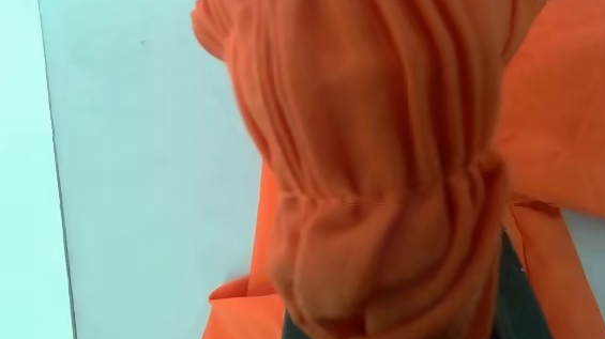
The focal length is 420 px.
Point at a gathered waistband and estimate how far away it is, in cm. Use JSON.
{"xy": [376, 75], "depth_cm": 5.8}
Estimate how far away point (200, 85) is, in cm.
24.3
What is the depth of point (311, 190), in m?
0.064
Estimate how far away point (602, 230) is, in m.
0.147
